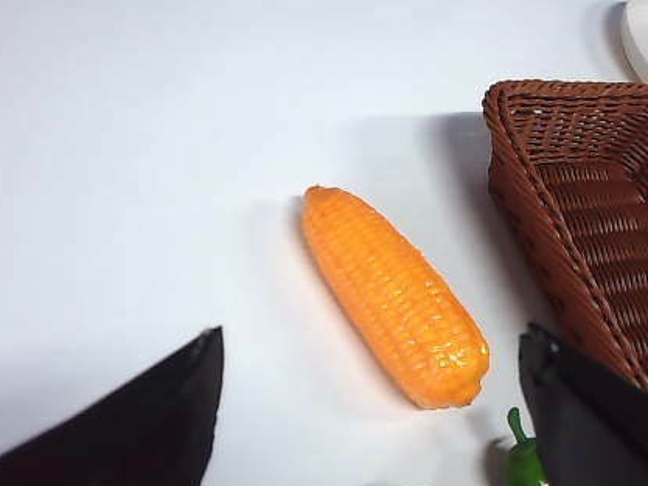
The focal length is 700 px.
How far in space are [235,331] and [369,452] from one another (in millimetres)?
88

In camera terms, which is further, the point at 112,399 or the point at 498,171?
the point at 498,171

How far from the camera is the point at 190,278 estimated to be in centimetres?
36.4

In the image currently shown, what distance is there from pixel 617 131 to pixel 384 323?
0.884 ft

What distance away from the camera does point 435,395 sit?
13.30 inches

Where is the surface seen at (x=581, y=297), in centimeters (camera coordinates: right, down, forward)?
(13.6, 2.9, 36.6)

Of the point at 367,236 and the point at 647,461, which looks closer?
the point at 647,461

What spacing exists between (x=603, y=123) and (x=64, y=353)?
0.376 metres

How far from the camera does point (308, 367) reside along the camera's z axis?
361 mm

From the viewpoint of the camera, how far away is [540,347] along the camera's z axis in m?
0.118

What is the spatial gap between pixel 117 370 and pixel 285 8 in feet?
0.963

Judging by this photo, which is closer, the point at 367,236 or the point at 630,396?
the point at 630,396

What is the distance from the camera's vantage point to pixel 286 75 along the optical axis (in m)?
0.468

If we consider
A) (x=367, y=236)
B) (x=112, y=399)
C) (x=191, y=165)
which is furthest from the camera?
(x=191, y=165)

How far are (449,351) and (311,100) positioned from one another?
0.207 meters

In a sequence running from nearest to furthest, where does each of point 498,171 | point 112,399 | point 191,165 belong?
1. point 112,399
2. point 191,165
3. point 498,171

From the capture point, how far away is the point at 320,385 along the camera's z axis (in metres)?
0.358

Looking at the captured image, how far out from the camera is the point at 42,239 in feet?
1.143

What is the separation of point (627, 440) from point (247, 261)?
0.304 m

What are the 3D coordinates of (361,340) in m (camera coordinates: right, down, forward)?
(0.020, 0.052, 0.380)

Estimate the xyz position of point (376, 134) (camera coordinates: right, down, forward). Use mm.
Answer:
(35, -73, 468)

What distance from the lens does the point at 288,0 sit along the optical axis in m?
0.510

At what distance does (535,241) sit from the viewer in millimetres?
408
